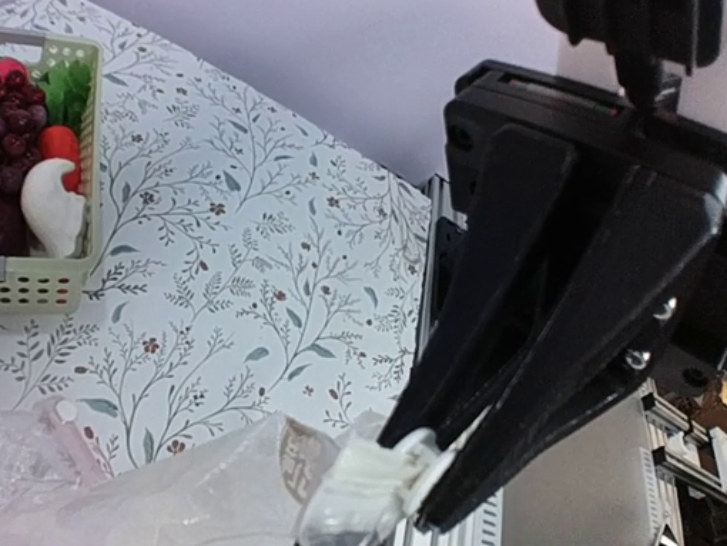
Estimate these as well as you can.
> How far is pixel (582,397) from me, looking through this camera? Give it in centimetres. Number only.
10.4
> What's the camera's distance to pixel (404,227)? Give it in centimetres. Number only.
65.5
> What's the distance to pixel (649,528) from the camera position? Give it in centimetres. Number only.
56.8
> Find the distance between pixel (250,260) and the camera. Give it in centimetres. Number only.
47.2
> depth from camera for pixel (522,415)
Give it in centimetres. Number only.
7.8
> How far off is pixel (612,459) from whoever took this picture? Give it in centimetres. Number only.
60.9
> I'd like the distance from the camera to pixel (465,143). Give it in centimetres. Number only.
12.2
